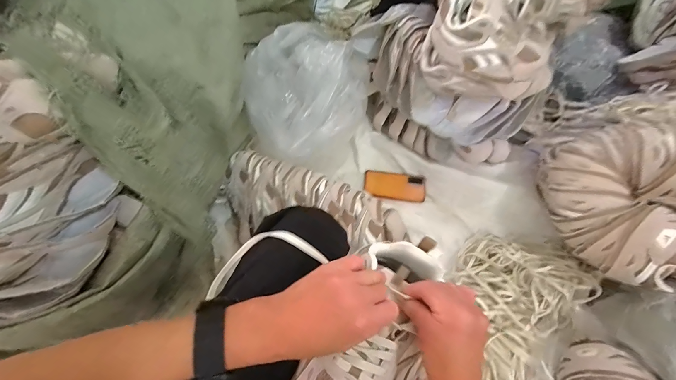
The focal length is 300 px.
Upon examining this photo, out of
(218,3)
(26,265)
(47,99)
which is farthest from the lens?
(218,3)

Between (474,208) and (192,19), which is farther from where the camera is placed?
(474,208)

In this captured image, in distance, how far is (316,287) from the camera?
0.259 metres

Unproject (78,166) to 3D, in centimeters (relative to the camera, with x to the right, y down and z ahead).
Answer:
(-36.6, -3.4, 42.7)

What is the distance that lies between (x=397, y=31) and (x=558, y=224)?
0.585 metres

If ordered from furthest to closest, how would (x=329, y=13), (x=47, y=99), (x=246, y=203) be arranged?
(x=329, y=13)
(x=246, y=203)
(x=47, y=99)

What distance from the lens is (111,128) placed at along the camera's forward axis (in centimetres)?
38.6

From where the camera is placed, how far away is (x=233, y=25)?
53.5cm

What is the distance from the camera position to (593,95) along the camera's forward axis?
2.833 feet

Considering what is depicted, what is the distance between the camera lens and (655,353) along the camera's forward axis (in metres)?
0.529

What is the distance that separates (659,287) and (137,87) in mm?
928

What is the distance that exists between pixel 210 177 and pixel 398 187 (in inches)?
18.96

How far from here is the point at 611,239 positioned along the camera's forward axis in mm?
562

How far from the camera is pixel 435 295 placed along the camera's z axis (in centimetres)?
28.8

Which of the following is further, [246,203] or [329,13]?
[329,13]

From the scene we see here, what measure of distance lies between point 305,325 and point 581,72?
108.2 cm

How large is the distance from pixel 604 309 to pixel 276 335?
0.697 m

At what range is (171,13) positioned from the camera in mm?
464

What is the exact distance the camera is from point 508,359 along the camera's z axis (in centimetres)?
60.6

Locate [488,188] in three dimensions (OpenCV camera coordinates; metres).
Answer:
(0.397, -0.005, 0.799)

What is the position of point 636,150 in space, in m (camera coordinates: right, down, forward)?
(0.580, -0.078, 0.591)

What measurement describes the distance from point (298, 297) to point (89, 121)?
0.338 metres
